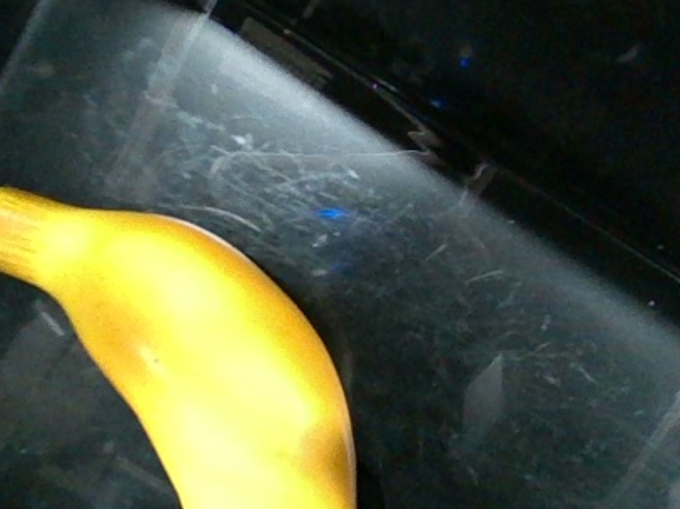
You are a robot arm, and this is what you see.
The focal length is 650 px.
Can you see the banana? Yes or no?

Yes.

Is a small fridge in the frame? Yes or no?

No.

